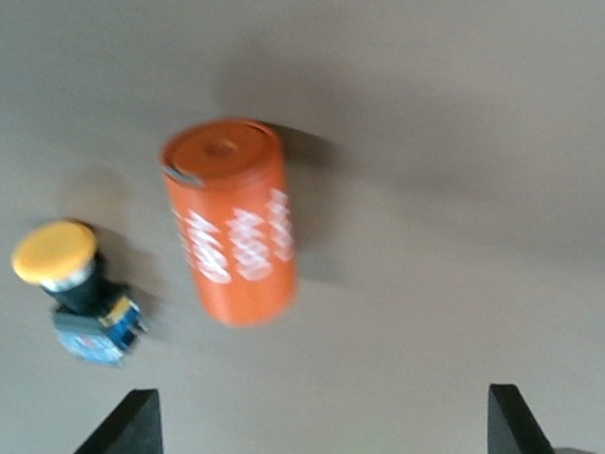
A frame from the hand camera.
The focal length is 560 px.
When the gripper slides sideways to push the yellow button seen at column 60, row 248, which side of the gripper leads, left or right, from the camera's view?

left

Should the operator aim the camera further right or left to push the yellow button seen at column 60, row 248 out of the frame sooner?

right

